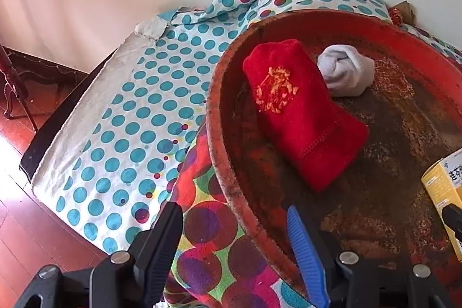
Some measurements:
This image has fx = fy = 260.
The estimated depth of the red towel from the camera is 0.154 meters.
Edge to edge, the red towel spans 0.051 meters.
